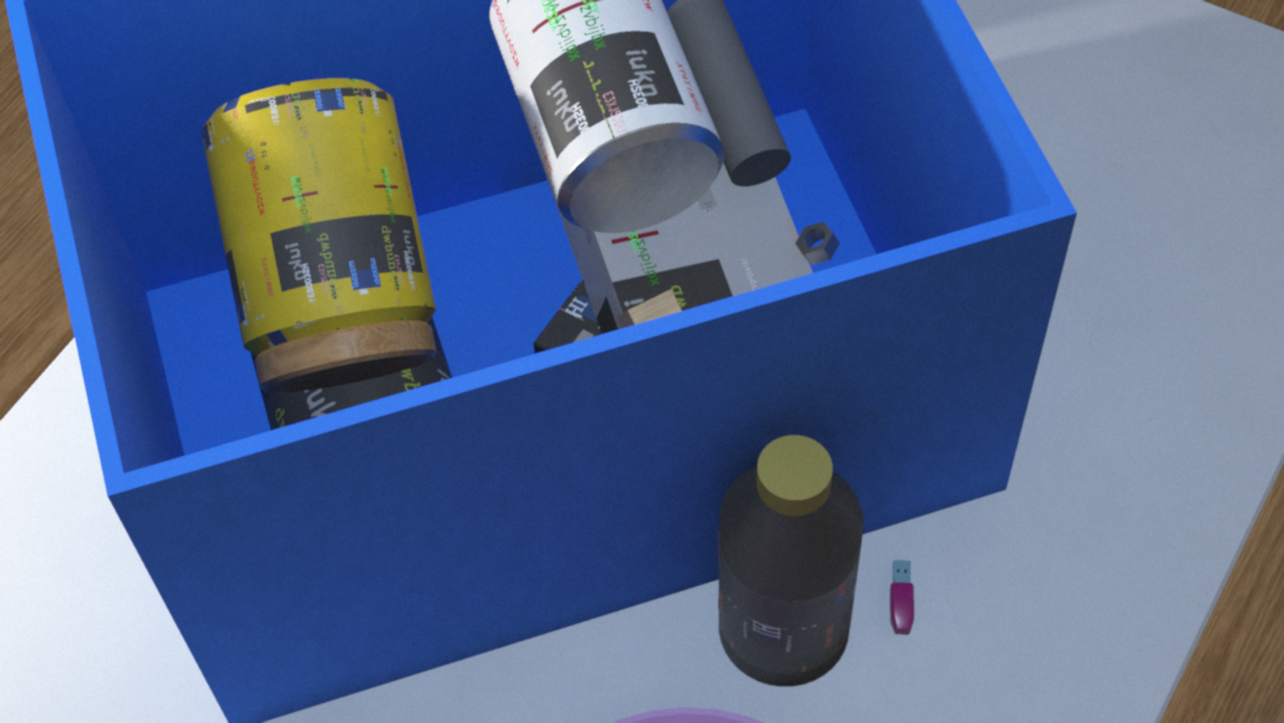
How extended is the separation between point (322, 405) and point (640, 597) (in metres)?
0.172

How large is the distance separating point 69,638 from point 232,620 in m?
0.150

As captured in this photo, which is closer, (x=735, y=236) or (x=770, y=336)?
(x=770, y=336)

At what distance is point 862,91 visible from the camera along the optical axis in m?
0.963

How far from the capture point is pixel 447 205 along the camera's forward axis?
104.4 cm

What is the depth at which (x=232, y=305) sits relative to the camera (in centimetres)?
101.5

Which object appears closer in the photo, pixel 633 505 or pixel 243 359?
pixel 633 505

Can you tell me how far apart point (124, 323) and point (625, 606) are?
10.28 inches

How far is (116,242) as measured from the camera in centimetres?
93.6

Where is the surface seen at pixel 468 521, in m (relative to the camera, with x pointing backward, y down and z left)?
(-0.804, 0.065, 0.071)

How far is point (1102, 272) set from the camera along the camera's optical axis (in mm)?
1013

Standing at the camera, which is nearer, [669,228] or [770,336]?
[770,336]

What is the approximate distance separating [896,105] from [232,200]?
0.310m

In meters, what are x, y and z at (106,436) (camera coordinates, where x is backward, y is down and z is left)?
(-0.720, 0.027, 0.196)

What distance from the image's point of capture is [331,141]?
0.816 metres

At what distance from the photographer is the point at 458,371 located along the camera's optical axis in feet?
3.245

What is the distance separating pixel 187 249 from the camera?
39.55 inches
